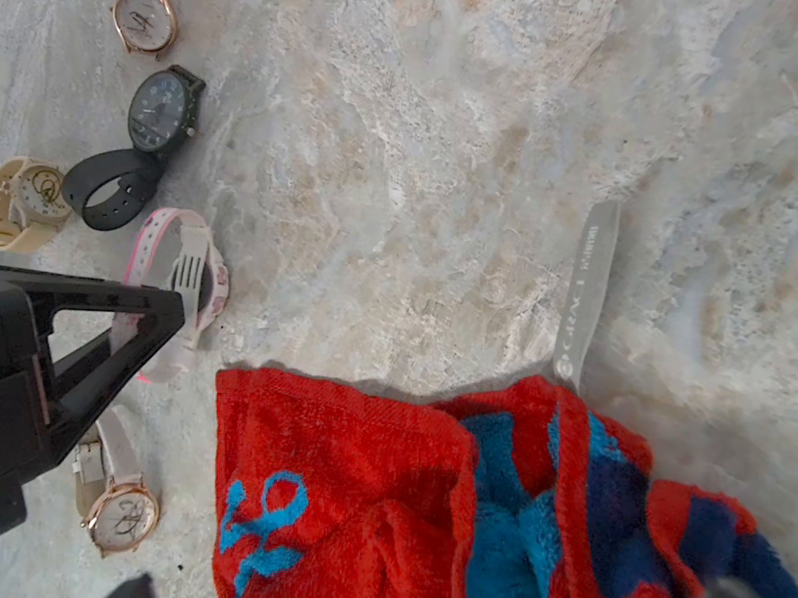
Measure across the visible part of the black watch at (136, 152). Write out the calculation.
True size ≈ 8.5 cm
Endpoints: (82, 217), (200, 78)
Size in pixels = √((200 - 82)² + (217 - 78)²) = 182 px
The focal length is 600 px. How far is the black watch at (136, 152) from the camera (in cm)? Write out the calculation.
Distance from the camera = focal length · true size / size in pixels = 600 · 8.5 / 182 = 28.0 cm
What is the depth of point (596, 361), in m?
0.203
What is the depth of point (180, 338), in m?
0.297
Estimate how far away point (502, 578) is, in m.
0.184
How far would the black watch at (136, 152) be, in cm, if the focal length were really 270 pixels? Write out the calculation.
Distance from the camera = focal length · true size / size in pixels = 270 · 8.5 / 182 = 12.6 cm
